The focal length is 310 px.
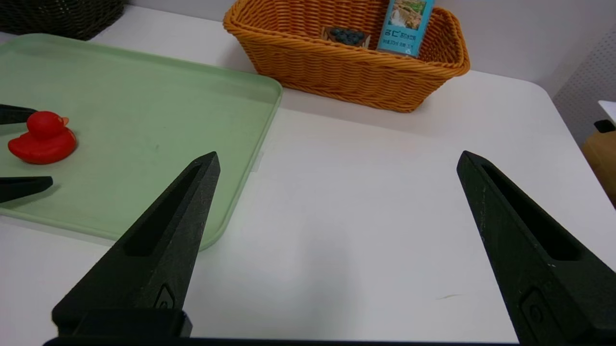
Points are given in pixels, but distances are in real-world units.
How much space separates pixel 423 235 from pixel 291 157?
6.17 inches

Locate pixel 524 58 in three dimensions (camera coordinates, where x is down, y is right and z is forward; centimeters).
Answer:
(-19.1, 34.2, 49.7)

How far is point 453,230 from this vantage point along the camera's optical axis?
302mm

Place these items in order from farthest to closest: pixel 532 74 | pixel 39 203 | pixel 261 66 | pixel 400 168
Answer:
1. pixel 532 74
2. pixel 261 66
3. pixel 400 168
4. pixel 39 203

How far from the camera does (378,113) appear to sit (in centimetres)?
41.7

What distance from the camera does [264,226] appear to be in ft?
0.928

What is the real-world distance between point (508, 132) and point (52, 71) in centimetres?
60.4

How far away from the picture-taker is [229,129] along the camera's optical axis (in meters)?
0.362

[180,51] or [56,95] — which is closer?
[56,95]

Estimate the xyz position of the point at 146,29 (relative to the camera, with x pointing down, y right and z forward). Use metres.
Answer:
(-0.242, -0.269, 0.506)

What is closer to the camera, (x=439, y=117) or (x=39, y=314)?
(x=39, y=314)

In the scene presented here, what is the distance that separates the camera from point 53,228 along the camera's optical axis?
25.9 centimetres

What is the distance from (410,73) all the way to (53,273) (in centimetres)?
37.7

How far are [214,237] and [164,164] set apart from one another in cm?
10.7

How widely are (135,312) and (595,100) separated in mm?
1689

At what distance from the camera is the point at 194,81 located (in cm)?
41.6

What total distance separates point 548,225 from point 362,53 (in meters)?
0.291

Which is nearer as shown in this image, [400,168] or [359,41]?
[400,168]

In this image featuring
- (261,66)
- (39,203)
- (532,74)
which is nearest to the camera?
(39,203)

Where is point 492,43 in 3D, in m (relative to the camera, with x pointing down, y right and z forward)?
(-0.210, 0.286, 0.488)

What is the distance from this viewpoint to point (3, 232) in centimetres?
25.2

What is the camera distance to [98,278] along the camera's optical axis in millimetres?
70

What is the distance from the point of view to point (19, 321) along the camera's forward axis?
0.211 m
